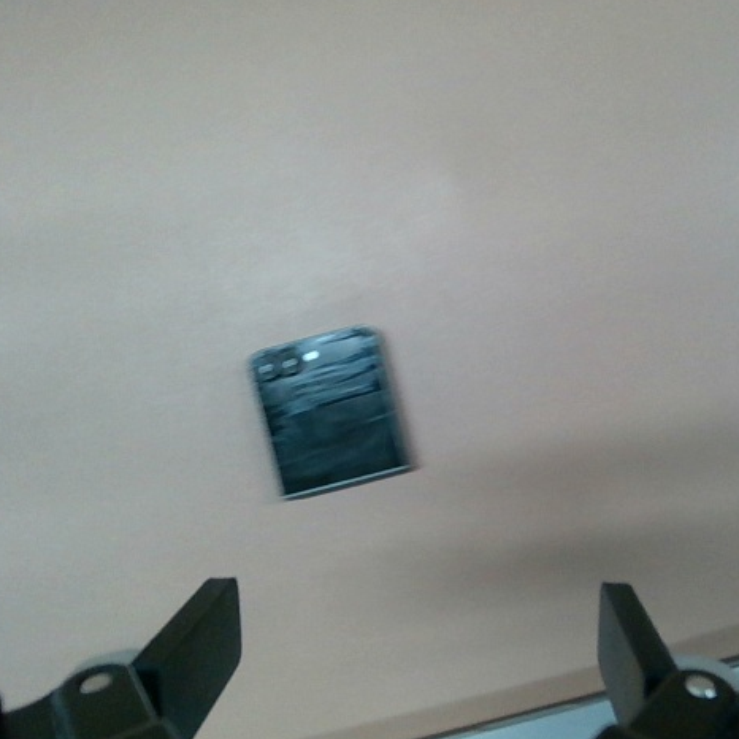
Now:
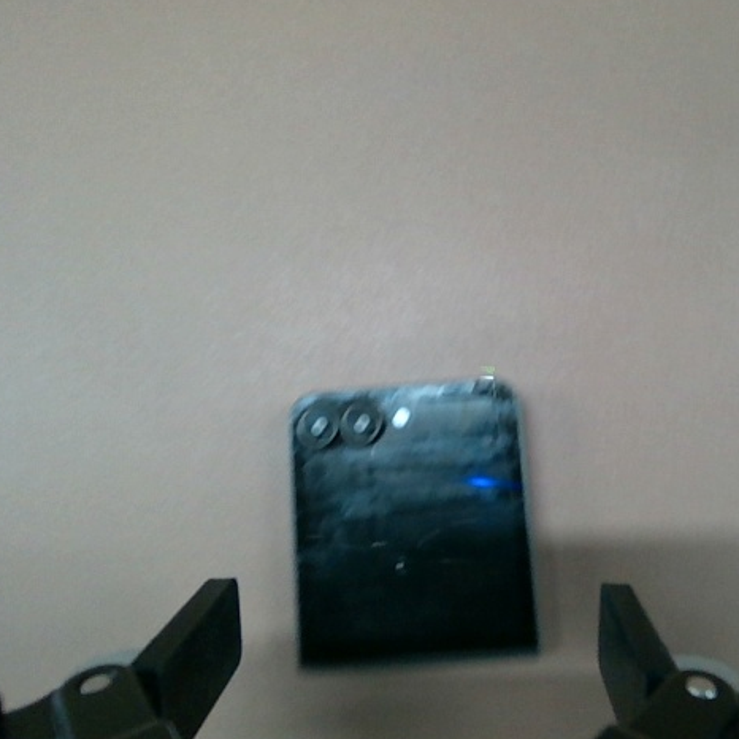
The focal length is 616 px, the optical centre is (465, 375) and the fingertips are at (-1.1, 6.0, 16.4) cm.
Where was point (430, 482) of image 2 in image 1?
[334, 387]
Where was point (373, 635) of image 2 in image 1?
[319, 472]
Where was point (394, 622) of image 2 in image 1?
[329, 464]
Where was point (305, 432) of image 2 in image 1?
[260, 372]
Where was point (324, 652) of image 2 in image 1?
[294, 486]
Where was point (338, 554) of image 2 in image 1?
[293, 434]
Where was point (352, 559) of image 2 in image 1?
[302, 435]
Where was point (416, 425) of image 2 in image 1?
[320, 357]
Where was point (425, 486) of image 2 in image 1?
[332, 389]
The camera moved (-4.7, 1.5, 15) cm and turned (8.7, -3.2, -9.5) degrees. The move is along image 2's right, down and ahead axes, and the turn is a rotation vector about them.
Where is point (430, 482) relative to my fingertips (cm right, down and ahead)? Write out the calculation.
In image 1: (334, 387)
Lens distortion: small
With the camera's turn undone = (334, 387) rotated by (-8.7, 3.2, 9.5) degrees = (360, 461)
Parallax in x = 360 - 430 = -70 px
Pixels from centre = 360 - 465 = -105 px
Depth = (focal length · move right - pixels from centre · move ahead) / parallax = (616 · (-4.7) - (-105) · 15) / (-70) = (-2895.2 - (-1575)) / (-70) = -1320.2 / (-70) = 18.9 cm
Right of the camera = (x - centre x) · depth / focal length = (430 - 465) · 18.9 / 616 = -1.1 cm
Down from the camera = (y - centre y) · depth / focal length = (482 - 375) · 18.9 / 616 = 3.3 cm
Offset = (right, down, depth) - fingertips = (-1.1, 3.3, 18.9) - (-1.1, 6.0, 16.4) = (0.0, -2.7, 2.5) cm
Between the fingers? no
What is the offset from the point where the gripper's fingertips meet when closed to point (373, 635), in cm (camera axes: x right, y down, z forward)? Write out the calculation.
In image 1: (319, 472)
Lens distortion: small
With the camera's turn undone = (319, 472) rotated by (-8.7, 3.2, 9.5) degrees = (329, 545)
Parallax in y = 545 - 635 = -90 px
Pixels from centre = 545 - 375 = 170 px
Depth = (focal length · move down - pixels from centre · move ahead) / parallax = (616 · 1.5 - 170 · 15) / (-90) = (924 - 2550) / (-90) = -1626 / (-90) = 18.1 cm
Right of the camera = (x - centre x) · depth / focal length = (373 - 465) · 18.1 / 616 = -2.7 cm
Down from the camera = (y - centre y) · depth / focal length = (635 - 375) · 18.1 / 616 = 7.6 cm
Offset = (right, down, depth) - fingertips = (-2.7, 7.6, 18.1) - (-1.1, 6.0, 16.4) = (-1.6, 1.6, 1.7) cm
Between the fingers? no
